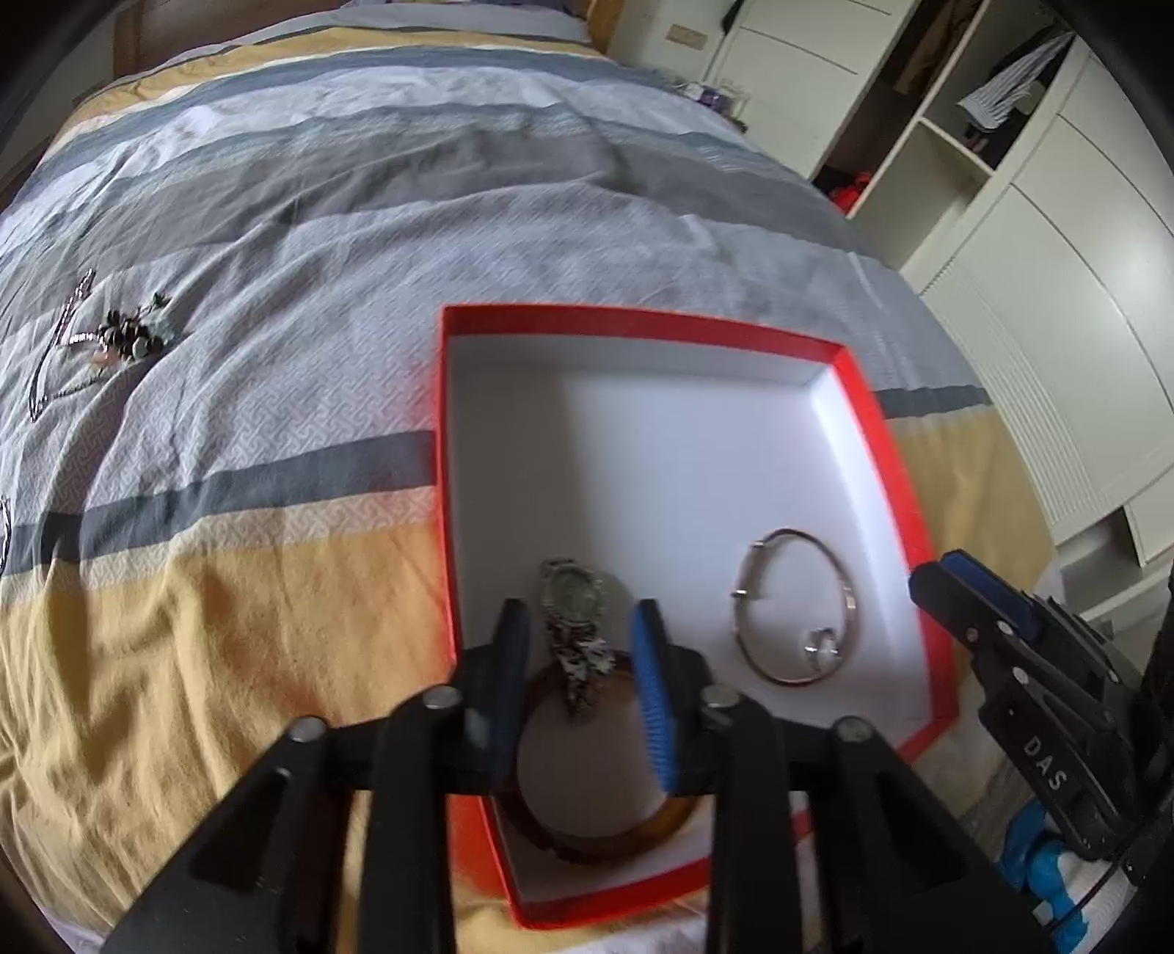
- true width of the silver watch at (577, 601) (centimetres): 2
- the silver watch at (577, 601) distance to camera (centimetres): 15
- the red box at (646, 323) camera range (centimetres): 18
